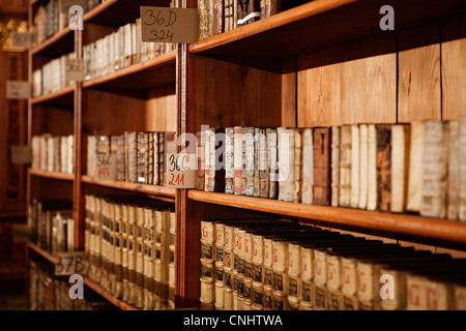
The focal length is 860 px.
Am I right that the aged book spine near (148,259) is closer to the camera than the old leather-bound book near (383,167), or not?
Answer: no
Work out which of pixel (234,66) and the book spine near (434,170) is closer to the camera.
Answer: The book spine near (434,170).
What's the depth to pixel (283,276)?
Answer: 210.0 cm.
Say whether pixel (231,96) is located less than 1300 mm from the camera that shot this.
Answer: no
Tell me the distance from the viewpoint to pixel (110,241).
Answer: Roughly 311.7 cm.
